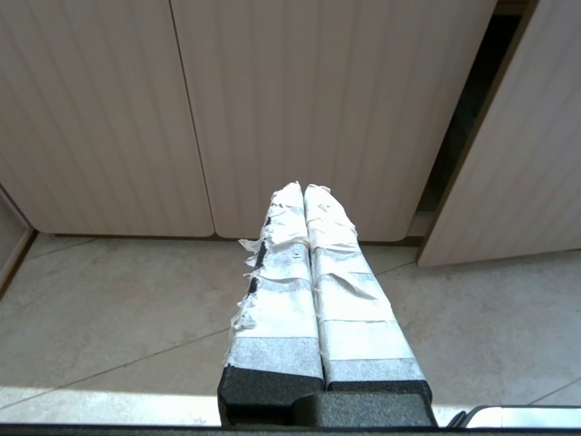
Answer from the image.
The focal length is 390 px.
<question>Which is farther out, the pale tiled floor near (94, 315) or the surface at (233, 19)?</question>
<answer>The pale tiled floor near (94, 315).</answer>
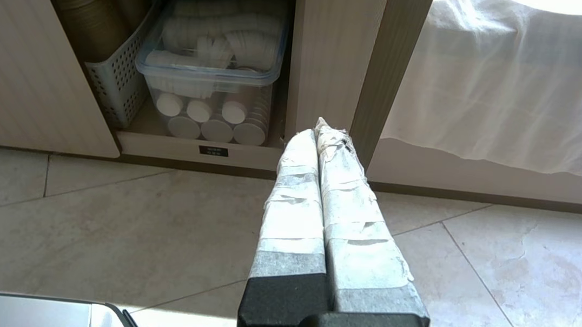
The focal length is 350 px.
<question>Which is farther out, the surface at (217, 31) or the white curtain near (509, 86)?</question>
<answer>The surface at (217, 31).</answer>
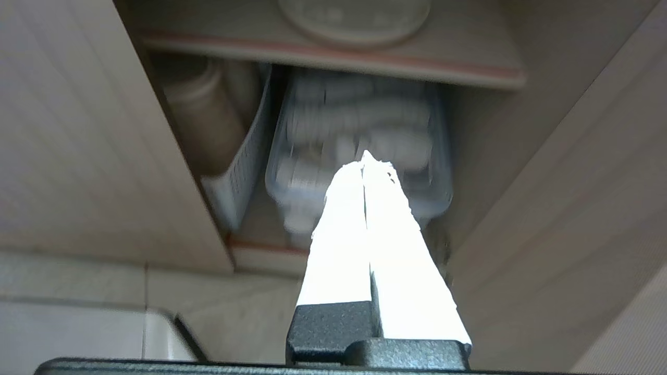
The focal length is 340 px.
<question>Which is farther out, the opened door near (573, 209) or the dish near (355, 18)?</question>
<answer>The dish.</answer>
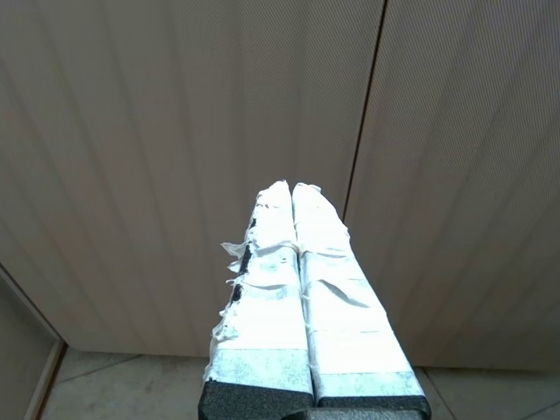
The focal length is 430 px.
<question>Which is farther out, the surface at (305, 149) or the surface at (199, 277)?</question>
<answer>The surface at (199, 277).</answer>
